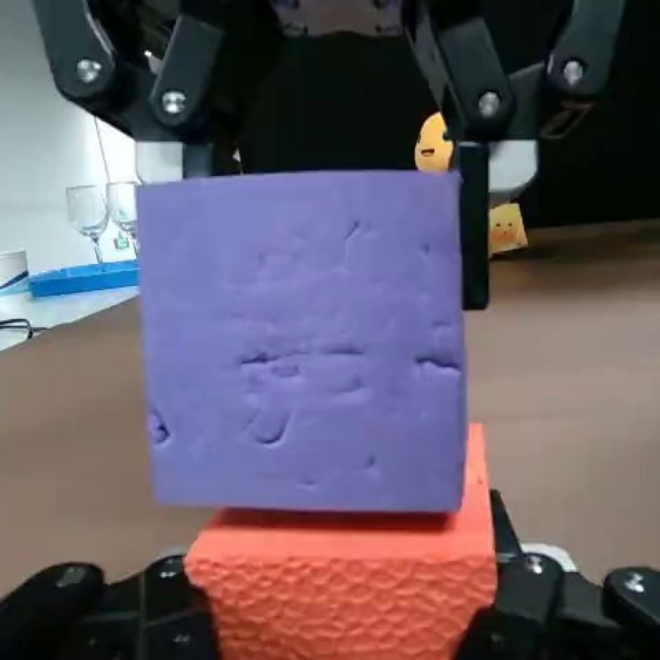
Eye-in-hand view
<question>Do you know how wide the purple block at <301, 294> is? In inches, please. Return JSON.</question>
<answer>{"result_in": 2.2}</answer>
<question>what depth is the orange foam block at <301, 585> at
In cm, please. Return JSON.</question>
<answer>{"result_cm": 9.8}</answer>
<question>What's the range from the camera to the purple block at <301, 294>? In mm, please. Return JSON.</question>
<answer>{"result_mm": 89}</answer>
